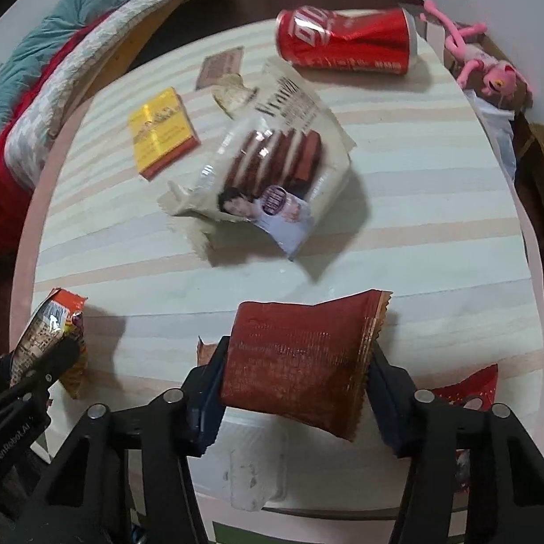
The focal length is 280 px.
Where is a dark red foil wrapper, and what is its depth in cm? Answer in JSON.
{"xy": [304, 357], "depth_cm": 9.4}
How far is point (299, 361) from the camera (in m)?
0.093
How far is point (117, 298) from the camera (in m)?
0.182
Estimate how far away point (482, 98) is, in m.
0.486
